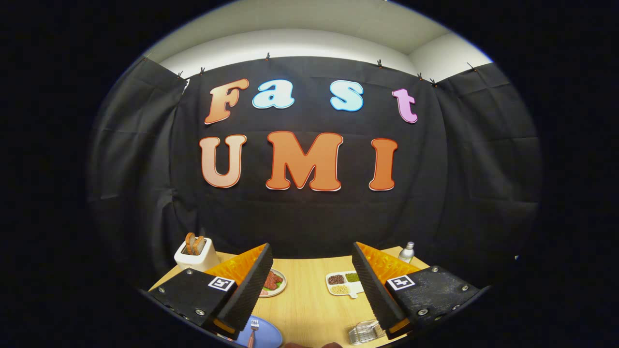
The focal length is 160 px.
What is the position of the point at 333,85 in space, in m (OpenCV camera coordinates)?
(0.104, -0.554, 0.670)

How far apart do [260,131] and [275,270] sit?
66.1 cm

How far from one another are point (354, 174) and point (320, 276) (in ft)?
1.694

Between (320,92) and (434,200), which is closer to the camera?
(320,92)

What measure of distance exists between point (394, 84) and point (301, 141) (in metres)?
0.720

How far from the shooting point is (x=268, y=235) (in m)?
0.705

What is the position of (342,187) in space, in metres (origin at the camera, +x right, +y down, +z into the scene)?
(0.134, 0.038, 0.712)

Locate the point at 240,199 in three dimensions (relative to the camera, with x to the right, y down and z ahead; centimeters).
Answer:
(-34.0, 10.4, 68.5)

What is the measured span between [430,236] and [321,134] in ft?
3.227

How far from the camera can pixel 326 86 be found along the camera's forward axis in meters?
0.667

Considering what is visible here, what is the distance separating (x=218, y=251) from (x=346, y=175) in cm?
84.7

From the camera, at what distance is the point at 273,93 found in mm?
650

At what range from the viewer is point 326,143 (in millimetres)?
687

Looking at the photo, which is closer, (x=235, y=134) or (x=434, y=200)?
(x=235, y=134)

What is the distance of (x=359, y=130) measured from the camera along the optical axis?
69.7 centimetres

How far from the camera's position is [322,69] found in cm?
65.7

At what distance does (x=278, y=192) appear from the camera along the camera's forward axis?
692 mm

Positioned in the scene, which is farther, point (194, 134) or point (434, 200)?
point (434, 200)

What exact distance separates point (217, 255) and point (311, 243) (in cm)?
45.6

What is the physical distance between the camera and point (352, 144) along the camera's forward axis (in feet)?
2.295

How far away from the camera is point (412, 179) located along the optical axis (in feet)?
2.447
